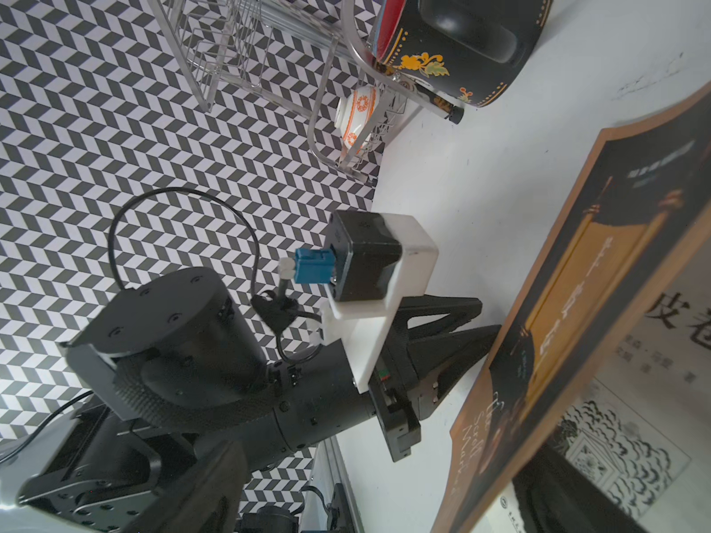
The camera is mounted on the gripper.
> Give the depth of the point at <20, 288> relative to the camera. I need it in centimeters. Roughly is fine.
52 centimeters
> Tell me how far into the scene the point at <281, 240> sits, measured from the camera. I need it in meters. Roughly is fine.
0.63 meters
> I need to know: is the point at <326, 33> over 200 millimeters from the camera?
yes
